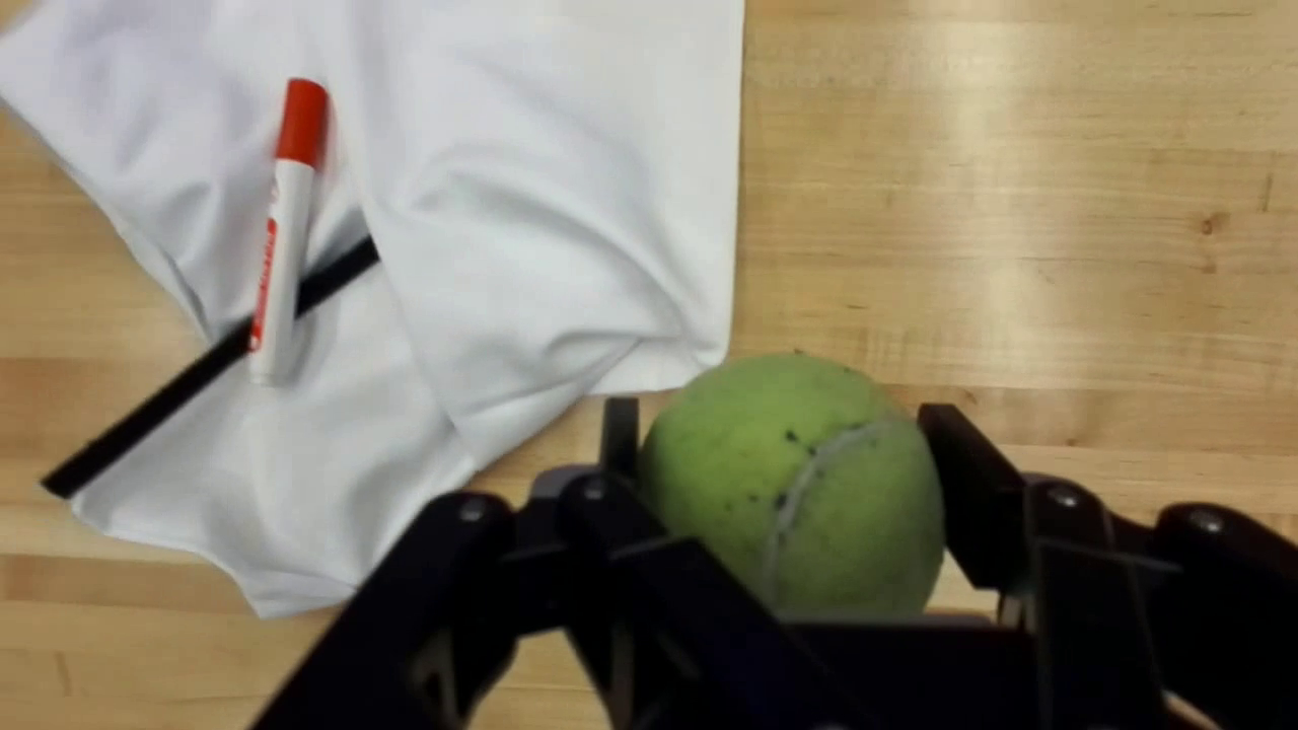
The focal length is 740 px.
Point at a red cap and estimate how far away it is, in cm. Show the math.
Position in the image: (302, 125)
Edges: (297, 160), (310, 81)
Span in the image = √((310 − 297)² + (160 − 81)²) = 80 px
True span ≈ 3.6 cm
Depth = focal length × true span / span in the image = 740 × 3.6 / 80 = 33.3 cm
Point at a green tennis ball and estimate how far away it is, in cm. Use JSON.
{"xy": [800, 487], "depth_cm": 13.4}
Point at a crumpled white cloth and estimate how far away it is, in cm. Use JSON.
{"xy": [538, 222], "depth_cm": 31.9}
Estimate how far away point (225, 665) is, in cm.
38.3
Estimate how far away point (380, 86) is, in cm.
32.7
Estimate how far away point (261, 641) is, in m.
0.380
